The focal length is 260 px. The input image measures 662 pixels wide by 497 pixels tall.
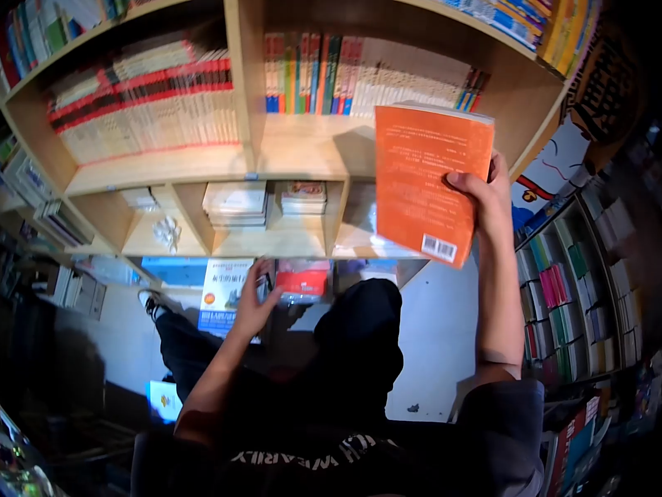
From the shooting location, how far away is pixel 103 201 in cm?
62.8

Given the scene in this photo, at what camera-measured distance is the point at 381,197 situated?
37.6 centimetres

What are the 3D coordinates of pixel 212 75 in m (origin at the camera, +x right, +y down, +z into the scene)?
(-0.214, -0.327, 0.358)

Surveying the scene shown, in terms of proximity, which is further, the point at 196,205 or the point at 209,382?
the point at 196,205

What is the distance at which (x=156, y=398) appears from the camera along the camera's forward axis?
0.67m

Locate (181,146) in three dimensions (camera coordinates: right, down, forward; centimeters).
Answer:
(-34.9, -24.6, 49.3)

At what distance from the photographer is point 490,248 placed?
0.30m

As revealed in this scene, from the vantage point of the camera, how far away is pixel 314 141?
0.55 m

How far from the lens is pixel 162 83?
339 mm

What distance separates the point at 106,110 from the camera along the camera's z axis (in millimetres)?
334

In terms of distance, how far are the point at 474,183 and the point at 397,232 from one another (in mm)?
158

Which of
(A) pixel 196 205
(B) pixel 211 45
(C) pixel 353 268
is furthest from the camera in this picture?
(C) pixel 353 268

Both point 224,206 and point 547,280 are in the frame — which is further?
point 547,280

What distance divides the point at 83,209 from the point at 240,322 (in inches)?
30.05

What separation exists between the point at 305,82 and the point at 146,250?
2.545ft

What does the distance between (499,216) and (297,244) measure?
0.67 m

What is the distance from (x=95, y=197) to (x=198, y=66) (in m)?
0.65

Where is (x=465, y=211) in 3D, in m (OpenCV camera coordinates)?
(0.179, -0.048, 0.302)

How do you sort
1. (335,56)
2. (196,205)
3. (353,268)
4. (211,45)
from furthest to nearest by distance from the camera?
(353,268), (196,205), (335,56), (211,45)

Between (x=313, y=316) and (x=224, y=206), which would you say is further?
(x=313, y=316)

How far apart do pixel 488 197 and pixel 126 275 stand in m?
1.38

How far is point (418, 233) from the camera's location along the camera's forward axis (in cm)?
37.2

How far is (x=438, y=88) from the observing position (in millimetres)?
535
